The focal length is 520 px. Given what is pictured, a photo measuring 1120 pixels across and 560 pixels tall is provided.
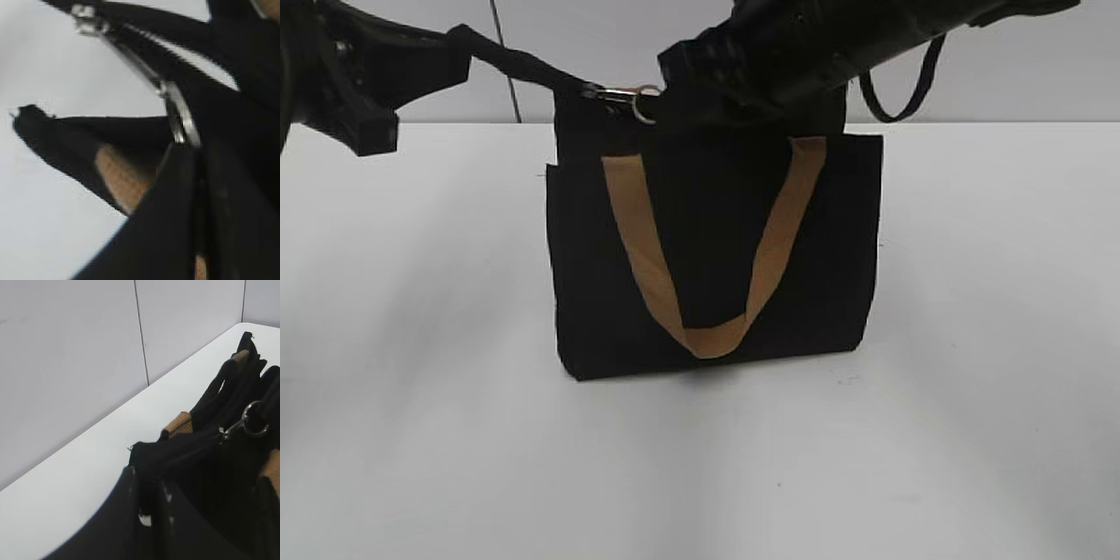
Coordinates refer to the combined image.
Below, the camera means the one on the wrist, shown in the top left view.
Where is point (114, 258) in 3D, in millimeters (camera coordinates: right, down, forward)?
(-3, 17, 78)

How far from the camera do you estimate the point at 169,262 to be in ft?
0.250

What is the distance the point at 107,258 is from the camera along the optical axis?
79 millimetres

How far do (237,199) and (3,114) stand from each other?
37.5 centimetres

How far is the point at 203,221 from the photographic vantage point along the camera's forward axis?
0.114 metres

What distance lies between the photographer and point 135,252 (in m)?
0.080

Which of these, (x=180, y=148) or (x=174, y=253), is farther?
(x=180, y=148)

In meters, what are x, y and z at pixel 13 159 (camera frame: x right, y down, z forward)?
(-0.098, 0.014, 0.426)

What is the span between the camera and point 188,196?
9.5 centimetres

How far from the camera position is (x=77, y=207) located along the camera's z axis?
1.261 ft

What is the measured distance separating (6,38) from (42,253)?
0.190 meters

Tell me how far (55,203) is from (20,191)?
3.5 cm

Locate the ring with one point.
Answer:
(176, 112)

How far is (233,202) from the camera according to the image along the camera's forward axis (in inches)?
3.59

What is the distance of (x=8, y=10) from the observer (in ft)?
1.550

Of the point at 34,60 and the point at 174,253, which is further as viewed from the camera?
the point at 34,60
